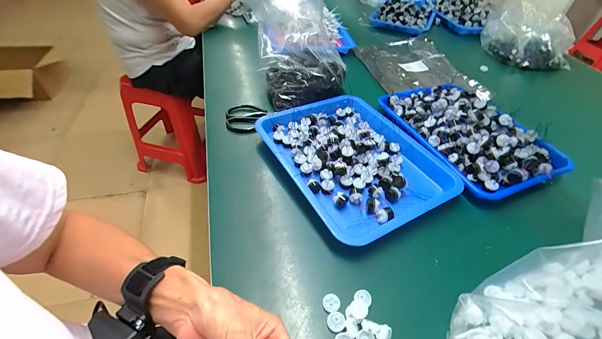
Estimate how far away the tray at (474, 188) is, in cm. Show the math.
Opposite edges: (378, 97), (553, 178)
Actual size ~ 39.7 cm
Size in the image = sqrt((553 - 378)**2 + (178 - 97)**2) = 193 px
Focal length ~ 290 px
Depth = focal length * actual size / size in the image = 290 * 39.7 / 193 = 59.7 cm
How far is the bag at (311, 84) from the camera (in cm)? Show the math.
Opposite edges: (267, 90), (346, 69)
Actual size ~ 18.7 cm
Size in the image = sqrt((346 - 267)**2 + (90 - 69)**2) = 82 px
Depth = focal length * actual size / size in the image = 290 * 18.7 / 82 = 66.1 cm
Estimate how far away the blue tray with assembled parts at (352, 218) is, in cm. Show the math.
Opposite edges: (254, 124), (463, 188)
Actual size ~ 40.1 cm
Size in the image = sqrt((463 - 254)**2 + (188 - 124)**2) = 219 px
Depth = focal length * actual size / size in the image = 290 * 40.1 / 219 = 53.1 cm
